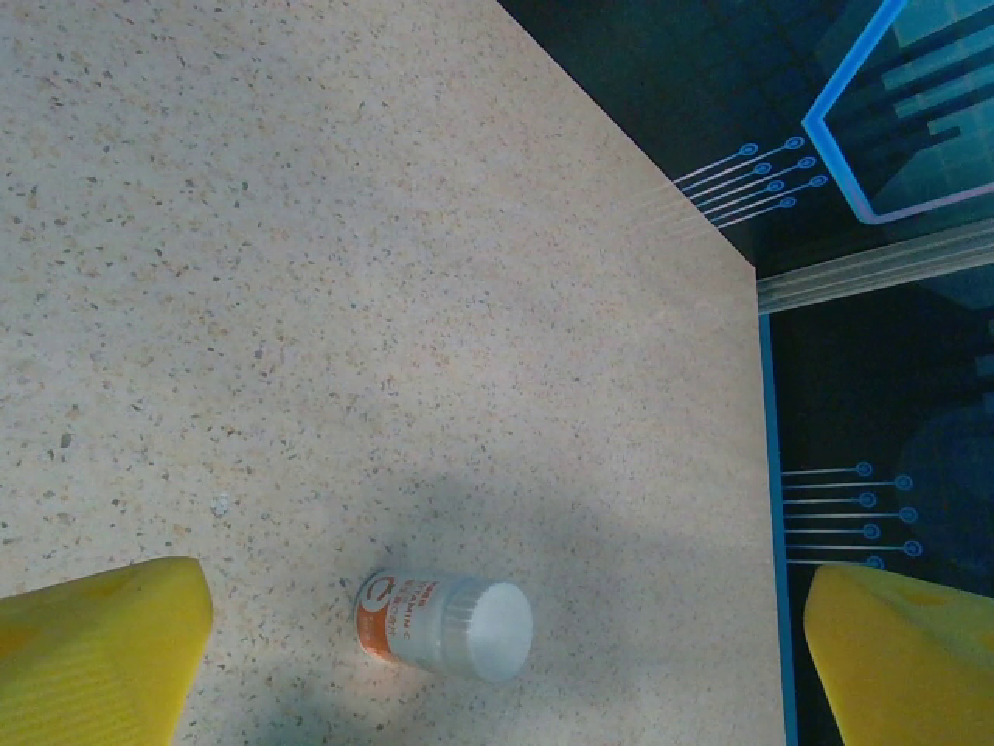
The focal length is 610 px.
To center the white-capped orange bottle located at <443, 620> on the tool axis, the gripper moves 3 centimeters to the left and 14 centimeters down.
